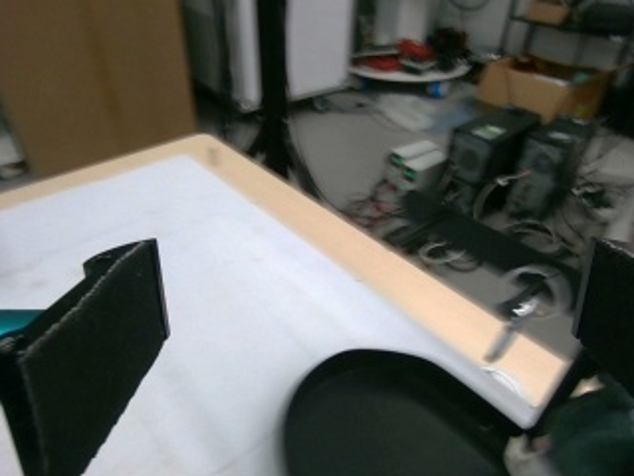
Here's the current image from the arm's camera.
Q: In this picture, how far from the camera is pixel (143, 215) (inches)? Number only.
A: 22.1
Q: In this picture, how far from the camera is pixel (183, 421) (inches)? Number only.
A: 13.3
Q: In this picture, how far from the camera is pixel (226, 84) (inches)? Number only.
A: 55.8
